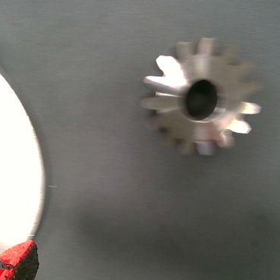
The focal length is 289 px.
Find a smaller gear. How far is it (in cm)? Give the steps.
Location: (201, 97)
Opposite edges: (171, 56), (231, 132)
Span in the image = √((231 - 171)² + (132 - 56)²) = 97 px
Actual span ≈ 3.5 cm
Depth = focal length × actual span / span in the image = 289 × 3.5 / 97 = 10.4 cm
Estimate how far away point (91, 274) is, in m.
0.156
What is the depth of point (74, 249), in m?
0.150
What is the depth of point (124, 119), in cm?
12.8
